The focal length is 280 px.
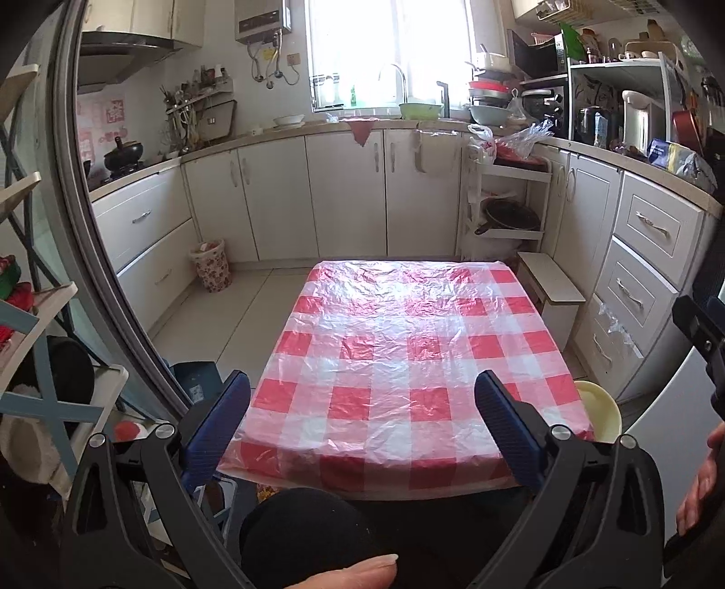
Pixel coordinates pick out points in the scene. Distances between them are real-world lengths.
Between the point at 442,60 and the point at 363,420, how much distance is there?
2.087 metres

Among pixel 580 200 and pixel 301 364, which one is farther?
pixel 580 200

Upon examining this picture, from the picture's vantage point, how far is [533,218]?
1132 mm

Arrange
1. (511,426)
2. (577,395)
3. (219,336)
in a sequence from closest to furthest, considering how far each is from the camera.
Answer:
(511,426), (577,395), (219,336)

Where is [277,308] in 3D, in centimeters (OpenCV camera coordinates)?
(-40.8, 6.8, 132.4)

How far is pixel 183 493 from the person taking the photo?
0.044m

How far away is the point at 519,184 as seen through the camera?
1188 mm

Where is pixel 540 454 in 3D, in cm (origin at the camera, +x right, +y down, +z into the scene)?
(5.4, 4.8, 6.1)

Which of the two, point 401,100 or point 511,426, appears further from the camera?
point 401,100

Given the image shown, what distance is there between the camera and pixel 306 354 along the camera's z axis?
0.457 m

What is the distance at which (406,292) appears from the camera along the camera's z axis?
0.599 meters

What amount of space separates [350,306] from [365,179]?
36.62 inches

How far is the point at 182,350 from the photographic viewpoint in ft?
3.563

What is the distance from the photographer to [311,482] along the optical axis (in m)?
0.298

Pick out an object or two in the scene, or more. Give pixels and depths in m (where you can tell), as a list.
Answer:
- yellow bin (598, 410)
- flowered basket (210, 265): 1.389 m
- tabletop (408, 345): 0.469 m

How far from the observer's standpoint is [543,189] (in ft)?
3.371

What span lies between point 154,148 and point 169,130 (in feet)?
0.643

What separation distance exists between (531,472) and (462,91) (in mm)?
1999
